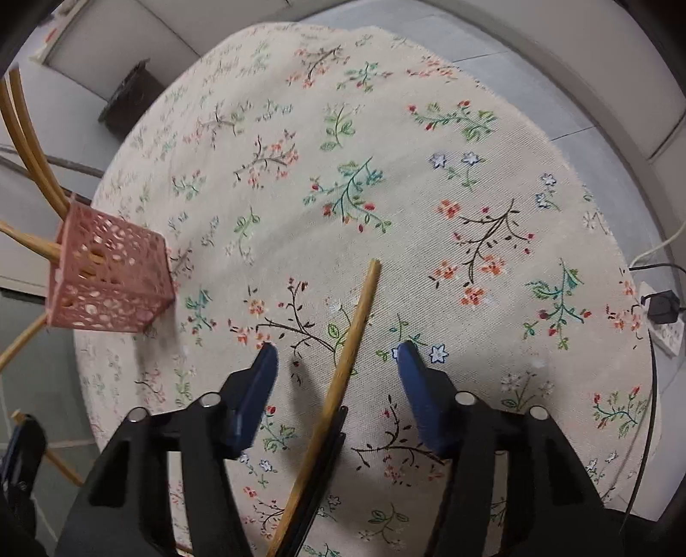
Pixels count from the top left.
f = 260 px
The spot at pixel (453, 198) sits 0.122m from the camera.
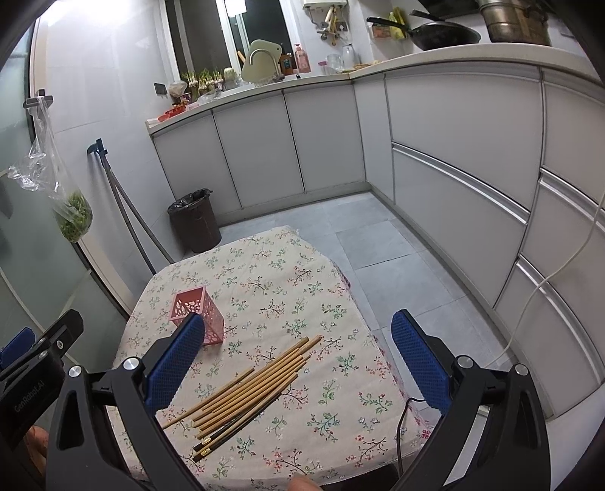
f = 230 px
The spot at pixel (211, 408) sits 0.309m from the camera.
